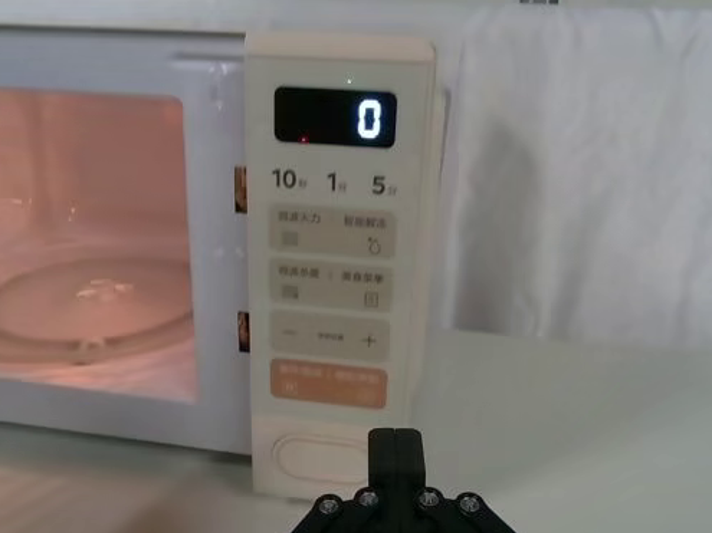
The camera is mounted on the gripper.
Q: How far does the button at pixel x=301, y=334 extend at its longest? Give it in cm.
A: 6 centimetres.
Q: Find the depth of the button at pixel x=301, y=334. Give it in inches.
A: 11 inches.
